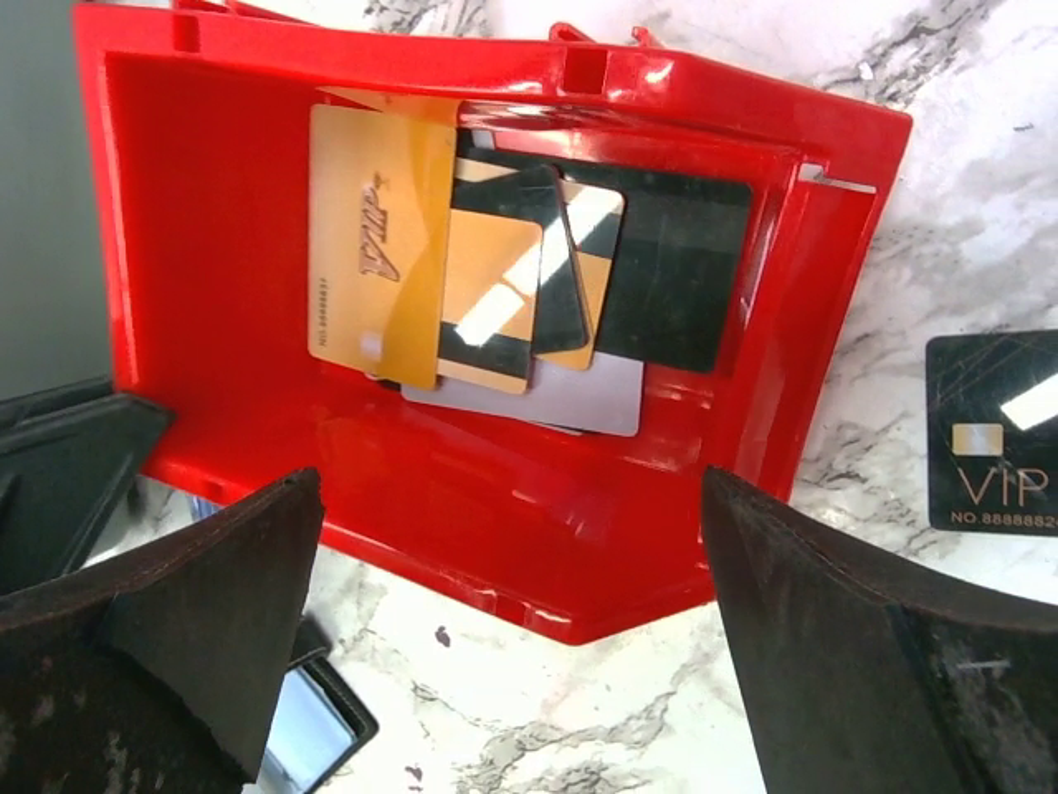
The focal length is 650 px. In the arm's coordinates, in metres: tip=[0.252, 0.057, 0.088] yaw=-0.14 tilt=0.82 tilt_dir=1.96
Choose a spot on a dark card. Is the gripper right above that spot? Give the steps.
Dark card: at (989, 381)
Spot straight below the gripper: (613, 429)
Gap right in the image ≈ 0.099 m
Gap up in the image ≈ 0.019 m
Image right, in the arm's axes = (cos(yaw), sin(yaw)) = (cos(-0.14), sin(-0.14)) = (0.990, -0.140)
Image up, in the arm's axes = (-sin(yaw), cos(yaw)) = (0.140, 0.990)
Move = gap right × image right + gap up × image up = 0.099 × (0.990, -0.140) + 0.019 × (0.140, 0.990) = (0.101, 0.005) m
Goal = tip + move = (0.252, 0.057) + (0.101, 0.005) = (0.353, 0.062) m
Distance to move = √(0.101² + 0.005²) = 0.101 m
Lined up (within 0.02 m)? 0.101 ≥ 0.02, so no
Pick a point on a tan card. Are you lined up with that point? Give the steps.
Tan card: at (381, 166)
Spot straight below the gripper: (613, 429)
Gap right in the image ≈ -0.067 m
Gap up in the image ≈ 0.081 m
Image right, in the arm's axes = (cos(yaw), sin(yaw)) = (cos(-0.14), sin(-0.14)) = (0.990, -0.140)
Image up, in the arm's axes = (-sin(yaw), cos(yaw)) = (0.140, 0.990)
Move = gap right × image right + gap up × image up = -0.067 × (0.990, -0.140) + 0.081 × (0.140, 0.990) = (-0.055, 0.090) m
Goal = tip + move = (0.252, 0.057) + (-0.055, 0.090) = (0.197, 0.147) m
Distance to move = √((-0.055)² + 0.090²) = 0.105 m
Lined up (within 0.02 m)? 0.105 ≥ 0.02, so no
